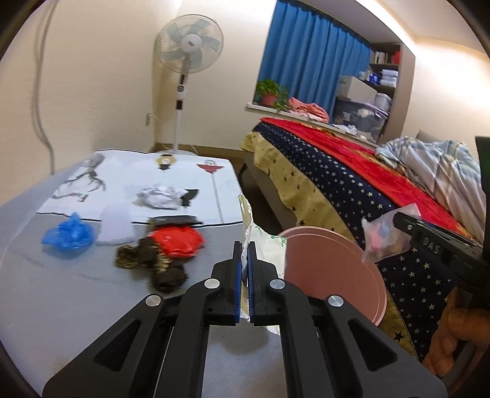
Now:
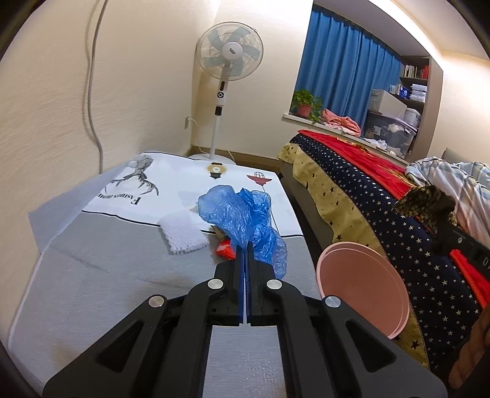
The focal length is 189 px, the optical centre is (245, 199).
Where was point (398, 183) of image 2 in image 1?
[364, 161]
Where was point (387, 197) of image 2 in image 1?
[351, 176]
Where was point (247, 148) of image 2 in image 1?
[211, 142]
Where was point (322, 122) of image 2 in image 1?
[288, 110]
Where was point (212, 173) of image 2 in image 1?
[161, 165]
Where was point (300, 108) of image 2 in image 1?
[265, 97]
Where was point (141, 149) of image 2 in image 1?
[96, 148]
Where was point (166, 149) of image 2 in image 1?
[122, 147]
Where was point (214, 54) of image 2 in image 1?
[173, 48]
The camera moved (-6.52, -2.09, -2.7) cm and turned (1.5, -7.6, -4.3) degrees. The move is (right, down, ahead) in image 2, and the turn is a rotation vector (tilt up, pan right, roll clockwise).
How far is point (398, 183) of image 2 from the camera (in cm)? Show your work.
In image 1: (364, 161)
Lens distortion: too large to triangulate
Depth by eye ≈ 44.5 cm
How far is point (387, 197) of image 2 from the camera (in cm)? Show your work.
In image 1: (351, 176)
Lens distortion: too large to triangulate
Depth by eye ≈ 40.1 cm
